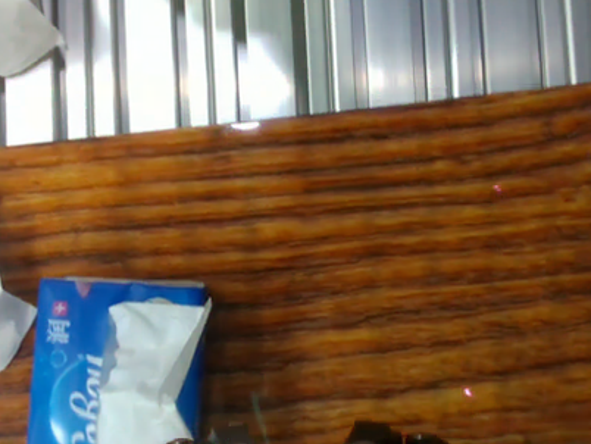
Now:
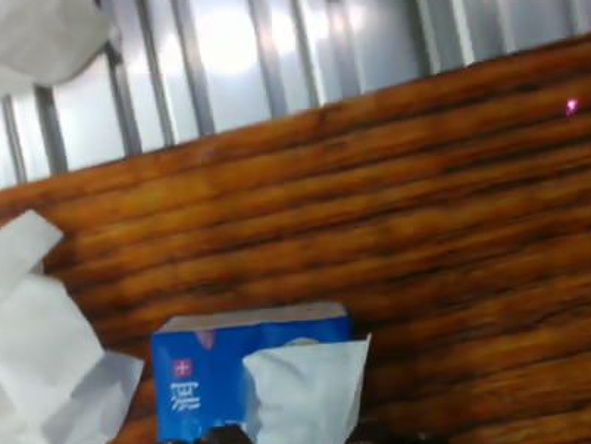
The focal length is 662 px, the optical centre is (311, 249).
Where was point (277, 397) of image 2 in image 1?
[132, 343]
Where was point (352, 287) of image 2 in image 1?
[218, 273]
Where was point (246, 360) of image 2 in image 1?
[111, 309]
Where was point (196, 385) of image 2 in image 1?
[68, 324]
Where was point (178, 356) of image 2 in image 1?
[58, 298]
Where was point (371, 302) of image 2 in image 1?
[227, 289]
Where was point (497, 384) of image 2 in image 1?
[322, 365]
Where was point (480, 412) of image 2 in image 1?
[307, 387]
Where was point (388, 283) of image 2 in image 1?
[242, 275]
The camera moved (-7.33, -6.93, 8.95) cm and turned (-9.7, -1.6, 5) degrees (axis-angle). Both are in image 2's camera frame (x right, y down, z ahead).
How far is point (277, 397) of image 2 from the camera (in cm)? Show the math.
Same point in image 1: (132, 343)
Lens distortion: small
With the camera's turn undone = (132, 343) rotated by (9.7, 1.6, -5) degrees = (157, 244)
Disparity in y = 244 − 397 = -153 px
Pixels from centre = 244 − 249 = -5 px
Depth = (focal length × move down − pixels from centre × move ahead) ÷ disparity = (662 × (-6.93) − (-5) × 8.95) ÷ (-153) = (-4587.66 − (-44.75)) ÷ (-153) = -4542.91 ÷ (-153) = 29.7 cm
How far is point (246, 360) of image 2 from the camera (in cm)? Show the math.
Same point in image 1: (111, 309)
Lens distortion: small
With the camera's turn undone = (111, 309) rotated by (9.7, 1.6, -5) degrees = (133, 213)
Disparity in y = 213 − 360 = -147 px
Pixels from centre = 213 − 249 = -36 px
Depth = (focal length × move down − pixels from centre × move ahead) ÷ disparity = (662 × (-6.93) − (-36) × 8.95) ÷ (-147) = (-4587.66 − (-322.2)) ÷ (-147) = -4265.46 ÷ (-147) = 29.0 cm
